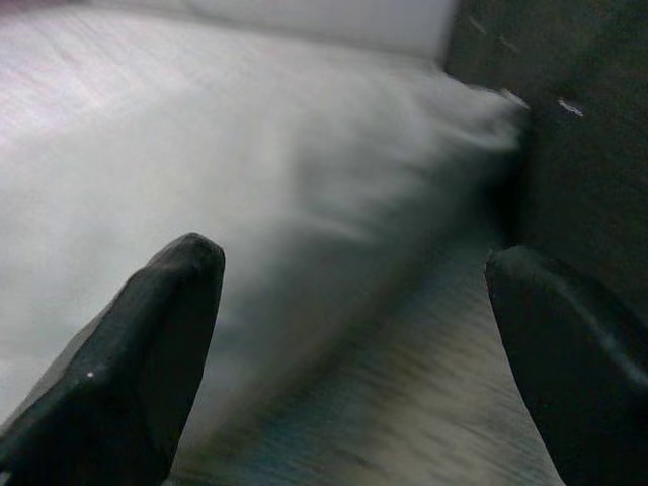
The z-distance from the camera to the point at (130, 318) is 2.5 in.
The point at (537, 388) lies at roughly 3.2 in from the camera.
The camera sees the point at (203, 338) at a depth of 3.4 in.
